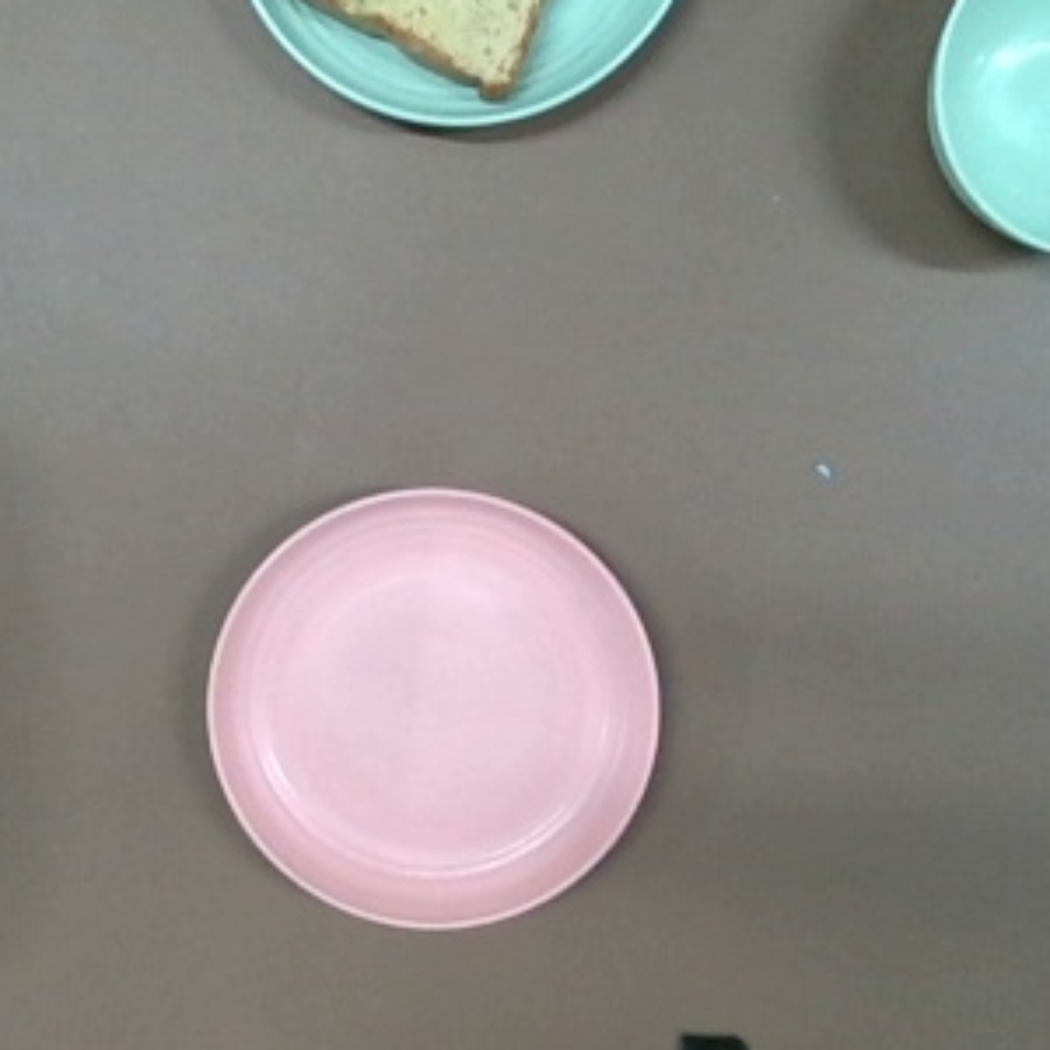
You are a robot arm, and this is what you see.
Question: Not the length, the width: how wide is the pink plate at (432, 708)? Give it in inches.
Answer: 7.9

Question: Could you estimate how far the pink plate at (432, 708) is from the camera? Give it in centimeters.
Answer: 61.8

